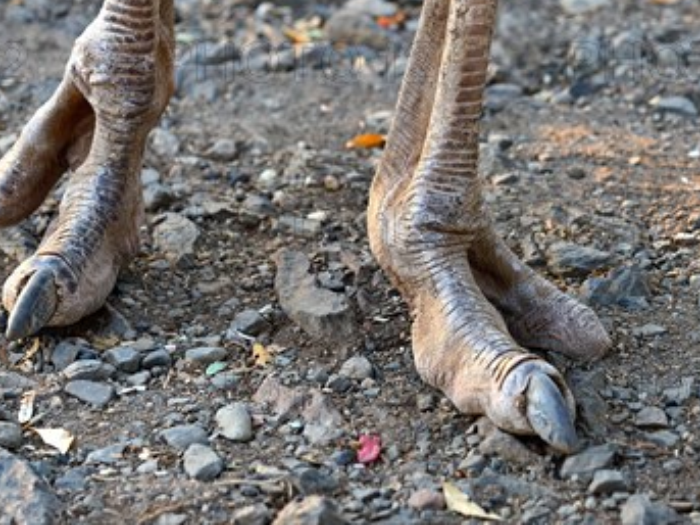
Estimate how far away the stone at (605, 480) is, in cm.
387.7
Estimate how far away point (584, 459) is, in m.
3.955
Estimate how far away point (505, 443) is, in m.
4.004
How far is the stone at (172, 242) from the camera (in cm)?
500.8
